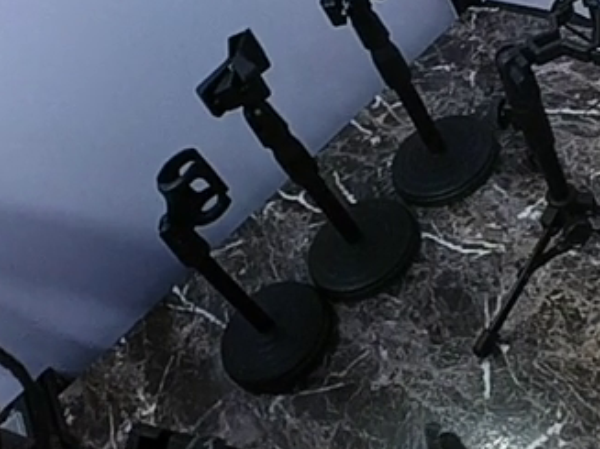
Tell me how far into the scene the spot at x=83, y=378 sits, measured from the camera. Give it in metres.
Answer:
0.675 metres
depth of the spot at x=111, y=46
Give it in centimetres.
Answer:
61.0 centimetres
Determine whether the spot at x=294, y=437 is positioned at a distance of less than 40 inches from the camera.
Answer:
yes
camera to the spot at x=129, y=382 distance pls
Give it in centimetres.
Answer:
63.3 centimetres
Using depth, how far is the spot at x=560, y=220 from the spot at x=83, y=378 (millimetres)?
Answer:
529 millimetres
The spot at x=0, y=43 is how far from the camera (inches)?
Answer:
21.7 inches
